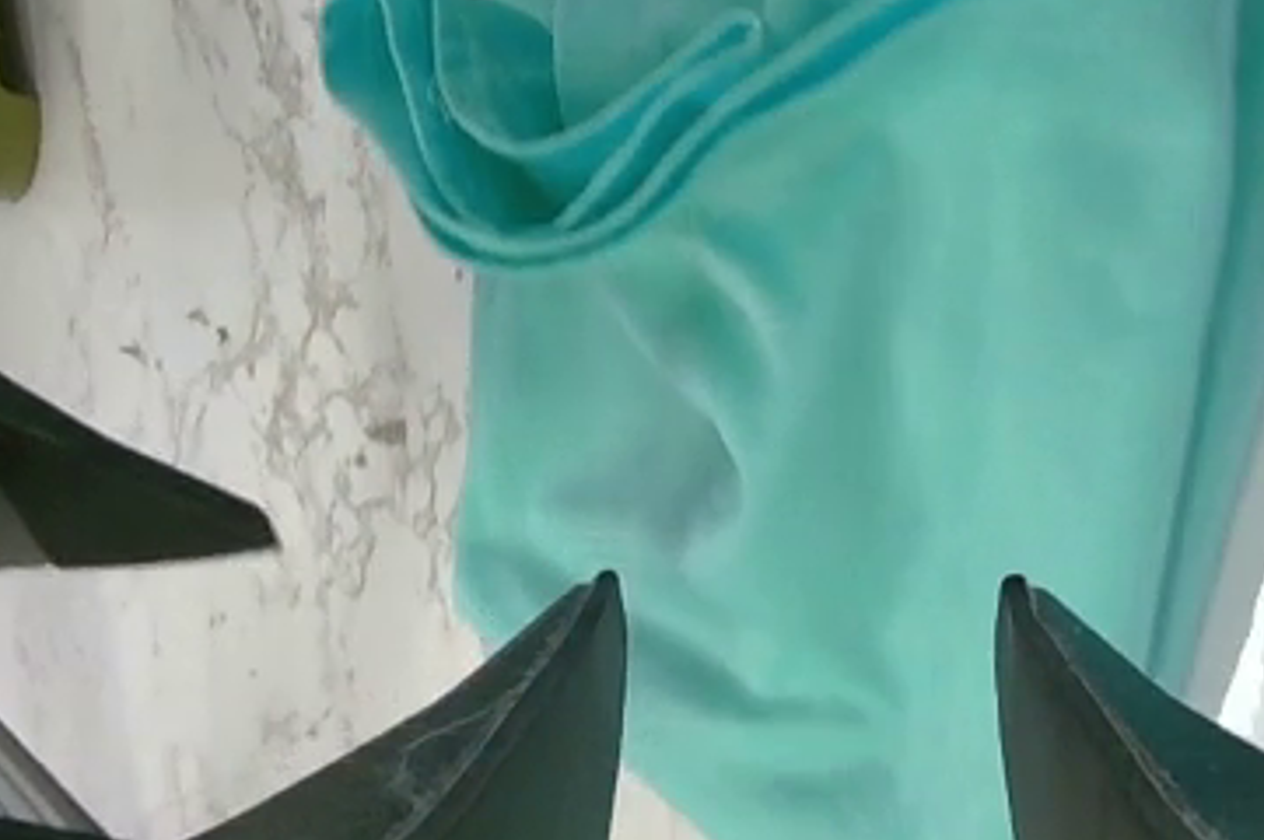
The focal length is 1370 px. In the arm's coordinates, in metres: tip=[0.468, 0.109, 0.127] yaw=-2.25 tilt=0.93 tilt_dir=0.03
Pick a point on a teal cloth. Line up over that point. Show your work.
Teal cloth: at (873, 145)
Where the gripper would land: (1191, 466)
Error right in the picture ≈ -0.050 m
Error up in the picture ≈ 0.051 m
Picture right, in the arm's axes = (cos(yaw), sin(yaw)) = (cos(-2.25), sin(-2.25)) = (-0.628, -0.778)
Picture up, in the arm's axes = (-sin(yaw), cos(yaw)) = (0.778, -0.628)
Move = error right × picture right + error up × picture up = -0.050 × (-0.628, -0.778) + 0.051 × (0.778, -0.628) = (0.071, 0.007) m
Goal = tip + move = (0.468, 0.109) + (0.071, 0.007) = (0.539, 0.116) m
Length of the move = √(0.071² + 0.007²) = 0.071 m
Lined up to begin with (within 0.02 m)? 0.071 ≥ 0.02, so no
